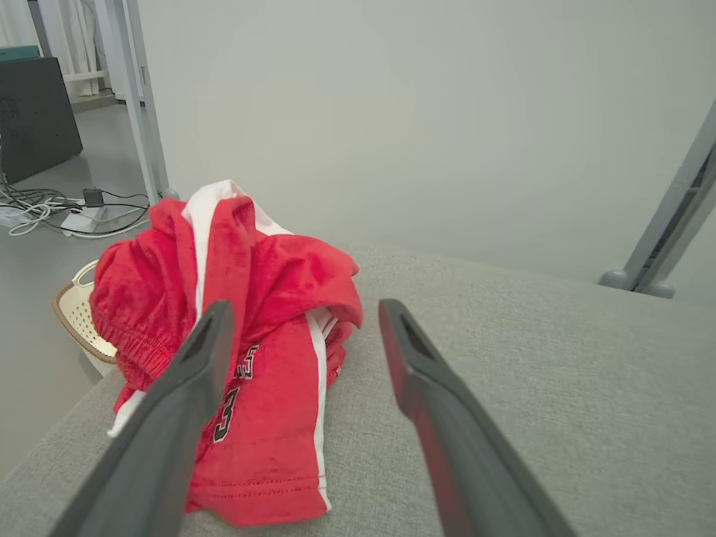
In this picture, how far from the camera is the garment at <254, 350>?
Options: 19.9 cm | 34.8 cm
19.9 cm
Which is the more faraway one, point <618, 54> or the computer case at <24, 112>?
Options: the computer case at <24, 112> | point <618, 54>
the computer case at <24, 112>
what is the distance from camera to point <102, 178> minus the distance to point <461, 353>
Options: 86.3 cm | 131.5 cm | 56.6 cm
131.5 cm
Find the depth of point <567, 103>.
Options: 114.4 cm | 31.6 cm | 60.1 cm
60.1 cm
